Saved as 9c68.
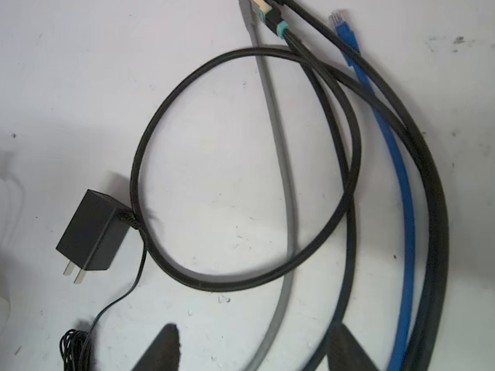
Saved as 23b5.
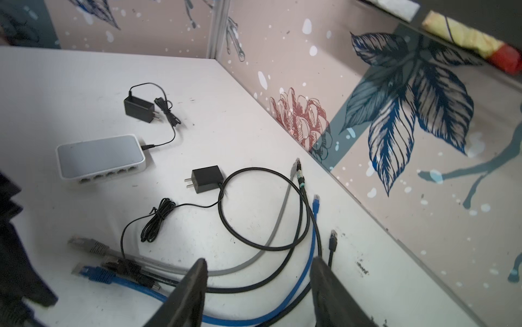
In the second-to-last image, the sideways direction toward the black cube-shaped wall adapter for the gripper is left.
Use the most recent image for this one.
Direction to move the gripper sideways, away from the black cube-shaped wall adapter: right.
